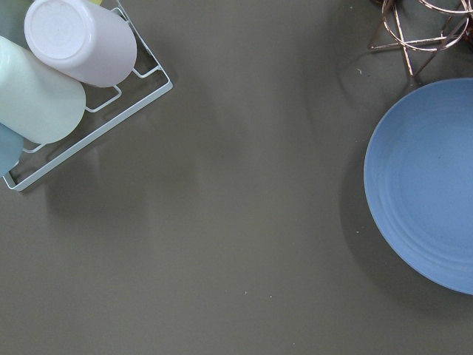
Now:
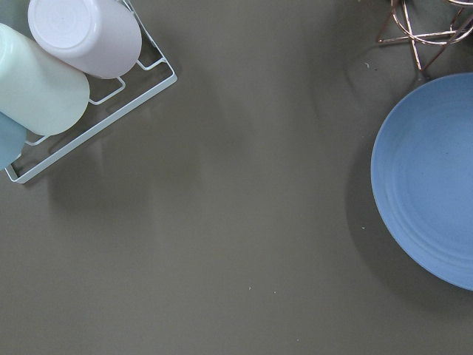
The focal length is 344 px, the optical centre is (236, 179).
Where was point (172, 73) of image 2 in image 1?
[168, 80]
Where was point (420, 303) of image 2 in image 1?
[414, 306]
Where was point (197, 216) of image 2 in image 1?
[193, 221]
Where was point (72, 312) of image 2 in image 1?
[69, 318]
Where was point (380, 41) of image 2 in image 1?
[372, 47]
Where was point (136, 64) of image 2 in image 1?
[132, 72]
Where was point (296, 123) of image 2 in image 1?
[290, 129]
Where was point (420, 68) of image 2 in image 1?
[412, 74]
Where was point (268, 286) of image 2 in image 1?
[264, 291]
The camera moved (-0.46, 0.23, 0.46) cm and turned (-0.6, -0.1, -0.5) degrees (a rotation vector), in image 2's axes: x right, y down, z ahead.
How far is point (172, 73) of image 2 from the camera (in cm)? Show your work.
In image 1: (168, 80)
Lens distortion: small
Without the rotation = (168, 80) rotated by (0.6, 0.1, 0.5) degrees = (169, 76)
Parallax in x = 169 - 172 = -3 px, too small to triangulate
Depth ≈ 41.8 cm
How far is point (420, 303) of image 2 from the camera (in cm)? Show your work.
In image 1: (414, 306)
Lens distortion: small
Without the rotation = (414, 306) rotated by (0.6, 0.1, 0.5) degrees = (413, 304)
Parallax in x = 413 - 420 = -7 px, too small to triangulate
Depth ≈ 35.0 cm
